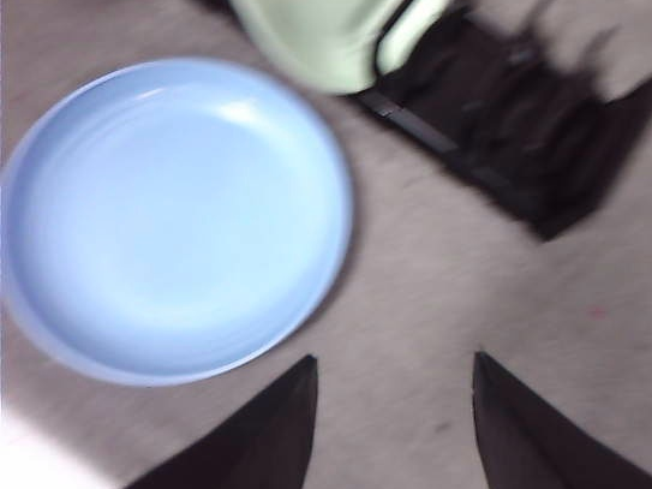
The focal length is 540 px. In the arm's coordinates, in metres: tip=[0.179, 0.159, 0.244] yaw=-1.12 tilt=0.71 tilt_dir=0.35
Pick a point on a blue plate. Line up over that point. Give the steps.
Blue plate: at (173, 214)
Spot straight below the gripper: (360, 410)
Offset right in the image ≈ -0.123 m
Offset up in the image ≈ 0.117 m
Image right, in the arm's axes = (cos(yaw), sin(yaw)) = (cos(-1.12), sin(-1.12)) = (0.436, -0.900)
Image up, in the arm's axes = (-sin(yaw), cos(yaw)) = (0.900, 0.436)
Move = offset right × image right + offset up × image up = -0.123 × (0.436, -0.900) + 0.117 × (0.900, 0.436) = (0.052, 0.162) m
New position = tip + move = (0.179, 0.159) + (0.052, 0.162) = (0.231, 0.321) m
Length of the move = √(0.052² + 0.162²) = 0.170 m
Lined up before moving (within 0.02 m)? 0.170 ≥ 0.02, so no
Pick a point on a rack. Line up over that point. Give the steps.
Rack: at (516, 136)
Spot straight below the gripper: (360, 410)
Offset right in the image ≈ 0.107 m
Offset up in the image ≈ 0.188 m
Image right, in the arm's axes = (cos(yaw), sin(yaw)) = (cos(-1.12), sin(-1.12)) = (0.436, -0.900)
Image up, in the arm's axes = (-sin(yaw), cos(yaw)) = (0.900, 0.436)
Move = offset right × image right + offset up × image up = 0.107 × (0.436, -0.900) + 0.188 × (0.900, 0.436) = (0.216, -0.014) m
New position = tip + move = (0.179, 0.159) + (0.216, -0.014) = (0.395, 0.145) m
Length of the move = √(0.216² + (-0.014)²) = 0.216 m
Lined up before moving (within 0.02 m)? 0.216 ≥ 0.02, so no
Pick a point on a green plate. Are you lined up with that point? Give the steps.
Green plate: at (324, 10)
Spot straight below the gripper: (360, 410)
Offset right in the image ≈ -0.032 m
Offset up in the image ≈ 0.246 m
Image right, in the arm's axes = (cos(yaw), sin(yaw)) = (cos(-1.12), sin(-1.12)) = (0.436, -0.900)
Image up, in the arm's axes = (-sin(yaw), cos(yaw)) = (0.900, 0.436)
Move = offset right × image right + offset up × image up = -0.032 × (0.436, -0.900) + 0.246 × (0.900, 0.436) = (0.207, 0.136) m
New position = tip + move = (0.179, 0.159) + (0.207, 0.136) = (0.386, 0.295) m
Length of the move = √(0.207² + 0.136²) = 0.248 m
Lined up (within 0.02 m)? 0.248 ≥ 0.02, so no
